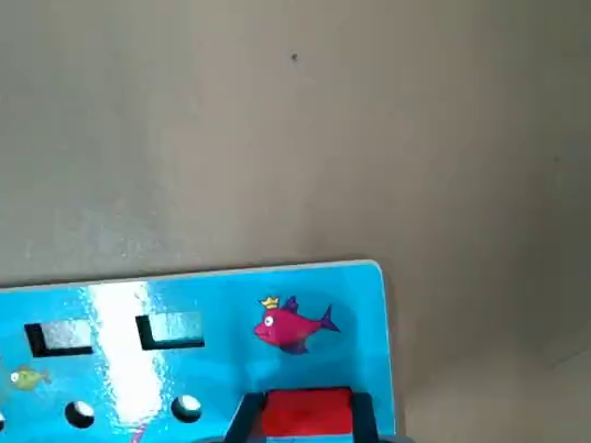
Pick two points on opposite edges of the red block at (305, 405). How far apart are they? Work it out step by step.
True span ≈ 1.6 cm
Endpoints: (305, 389), (306, 436)
Span in pixels = √((306 - 305)² + (436 - 389)²) = 47 px
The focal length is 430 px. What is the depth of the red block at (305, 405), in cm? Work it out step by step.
Distance = focal length · true span / span in pixels = 430 · 1.6 / 47 = 14.6 cm
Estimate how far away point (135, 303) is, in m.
0.157
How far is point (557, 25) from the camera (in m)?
0.129
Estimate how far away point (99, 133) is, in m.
0.146
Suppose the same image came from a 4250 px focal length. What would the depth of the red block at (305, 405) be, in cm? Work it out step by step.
Distance = focal length · true span / span in pixels = 4250 · 1.6 / 47 = 144.7 cm
